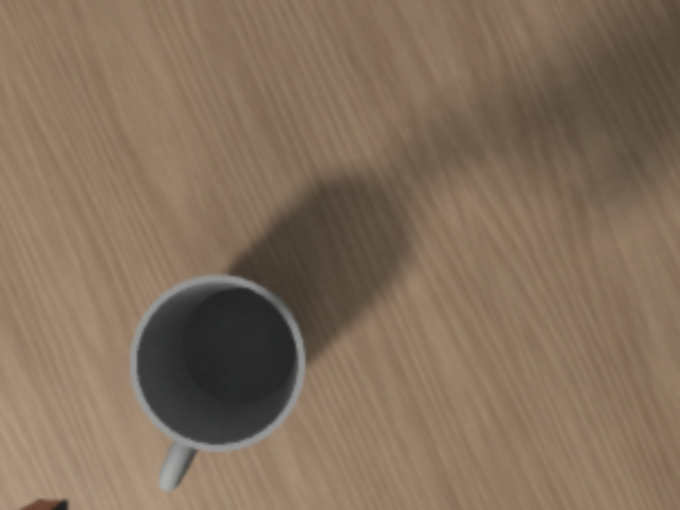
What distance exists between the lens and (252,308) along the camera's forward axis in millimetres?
335

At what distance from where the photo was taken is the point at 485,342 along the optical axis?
35.1 centimetres

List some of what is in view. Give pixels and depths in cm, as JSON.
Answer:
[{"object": "mug", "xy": [216, 367], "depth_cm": 33.0}]

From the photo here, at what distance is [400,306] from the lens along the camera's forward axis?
1.142 feet

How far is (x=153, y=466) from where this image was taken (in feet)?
1.064
